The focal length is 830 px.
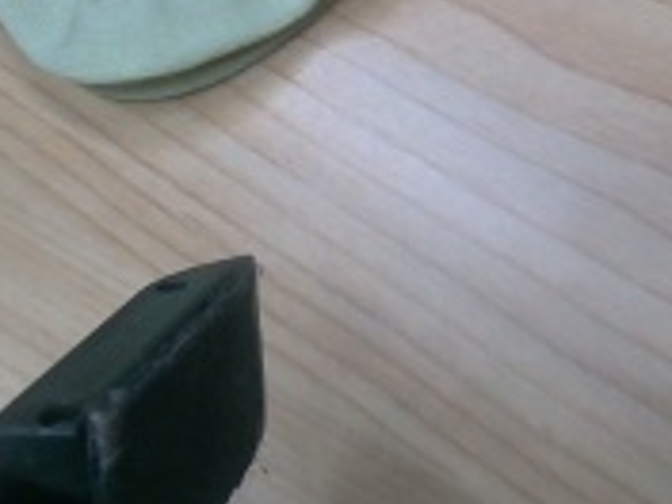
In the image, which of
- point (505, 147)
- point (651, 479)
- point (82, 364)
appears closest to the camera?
point (82, 364)

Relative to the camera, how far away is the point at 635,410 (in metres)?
0.109

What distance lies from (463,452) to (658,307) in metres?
0.035

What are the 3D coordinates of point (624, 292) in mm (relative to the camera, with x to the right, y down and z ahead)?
(42, 6, 117)

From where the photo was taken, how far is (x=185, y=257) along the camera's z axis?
0.456 ft

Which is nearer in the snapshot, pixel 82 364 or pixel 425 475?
pixel 82 364

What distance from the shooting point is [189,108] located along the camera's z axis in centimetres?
15.3

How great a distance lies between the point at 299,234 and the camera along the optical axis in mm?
135

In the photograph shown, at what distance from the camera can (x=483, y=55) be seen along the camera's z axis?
0.466 feet

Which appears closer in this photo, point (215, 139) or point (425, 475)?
point (425, 475)

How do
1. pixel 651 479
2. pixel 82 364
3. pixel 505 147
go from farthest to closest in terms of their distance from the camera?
pixel 505 147
pixel 651 479
pixel 82 364

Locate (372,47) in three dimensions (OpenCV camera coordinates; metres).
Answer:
(0.007, -0.036, 0.149)

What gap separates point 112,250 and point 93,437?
8.0 centimetres

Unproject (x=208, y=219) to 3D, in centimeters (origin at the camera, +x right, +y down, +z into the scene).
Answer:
(-2.0, -0.5, 14.1)

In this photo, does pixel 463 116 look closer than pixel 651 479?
No

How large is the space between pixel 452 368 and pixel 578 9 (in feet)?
0.226

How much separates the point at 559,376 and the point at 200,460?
0.054 meters

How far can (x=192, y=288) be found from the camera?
0.088 meters

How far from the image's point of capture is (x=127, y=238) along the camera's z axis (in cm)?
14.3

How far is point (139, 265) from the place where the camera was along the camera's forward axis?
0.461 ft

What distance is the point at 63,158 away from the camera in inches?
6.09
